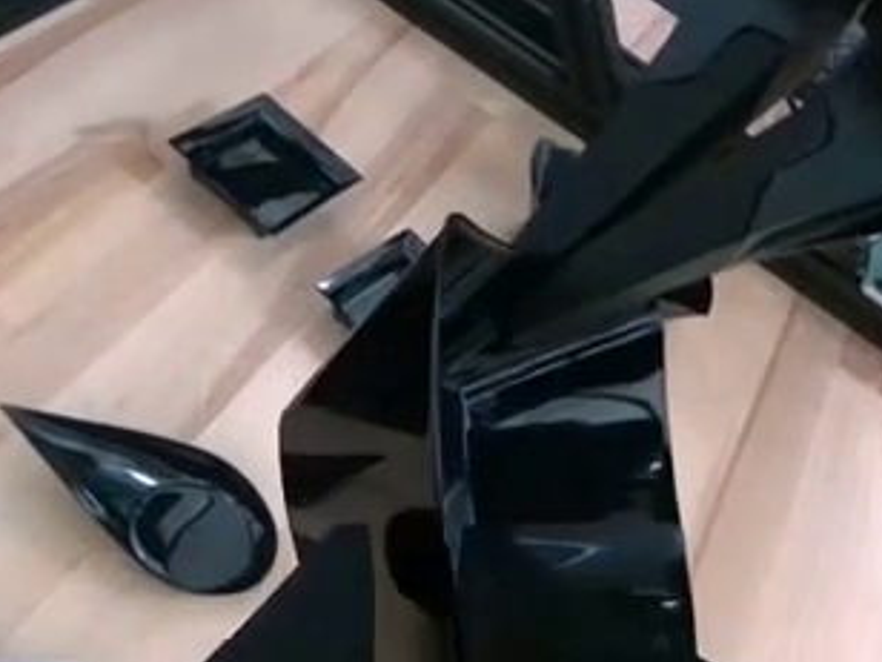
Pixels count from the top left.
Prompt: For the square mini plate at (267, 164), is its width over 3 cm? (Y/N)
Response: Y

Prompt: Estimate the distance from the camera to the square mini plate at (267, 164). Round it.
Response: 40 cm

